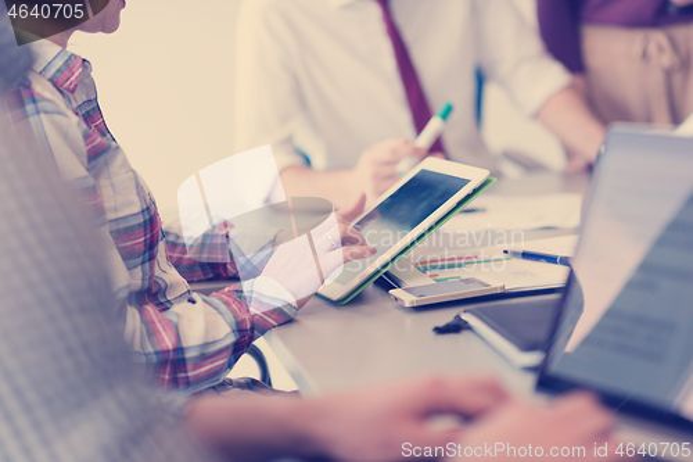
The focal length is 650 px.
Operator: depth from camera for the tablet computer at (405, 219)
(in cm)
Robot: 71.4cm.
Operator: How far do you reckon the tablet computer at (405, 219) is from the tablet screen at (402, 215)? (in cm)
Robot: 1.4cm.
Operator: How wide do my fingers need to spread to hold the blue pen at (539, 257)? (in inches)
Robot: 0.4in.
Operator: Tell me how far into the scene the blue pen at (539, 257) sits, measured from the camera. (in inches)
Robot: 29.8in.
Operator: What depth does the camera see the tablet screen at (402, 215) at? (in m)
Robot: 0.728m.
